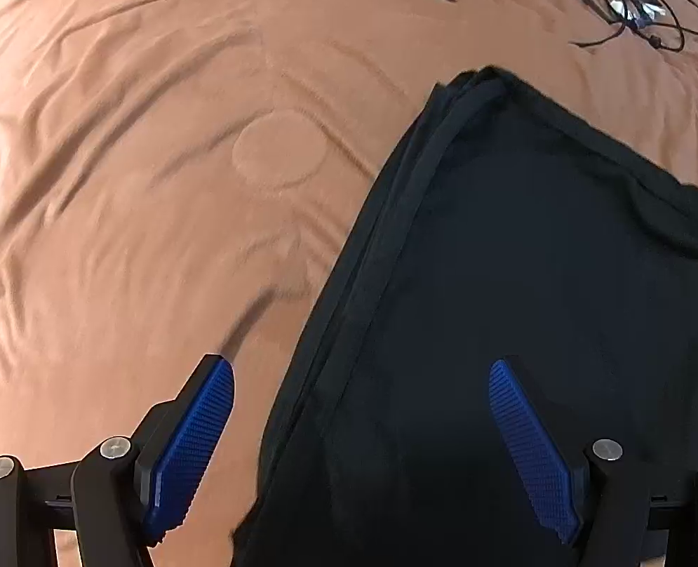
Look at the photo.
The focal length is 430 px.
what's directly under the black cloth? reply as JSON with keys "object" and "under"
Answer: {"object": "orange-brown fabric", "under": "black cloth"}
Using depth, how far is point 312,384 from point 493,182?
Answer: 14.3 cm.
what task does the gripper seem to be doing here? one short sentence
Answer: It seems to be handling or folding a black piece of cloth.
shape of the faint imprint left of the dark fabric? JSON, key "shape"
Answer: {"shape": "circle"}
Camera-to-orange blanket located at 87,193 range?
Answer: 22.4 cm.
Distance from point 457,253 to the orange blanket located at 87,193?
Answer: 21.8 cm.
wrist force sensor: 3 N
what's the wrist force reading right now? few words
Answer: 3 N
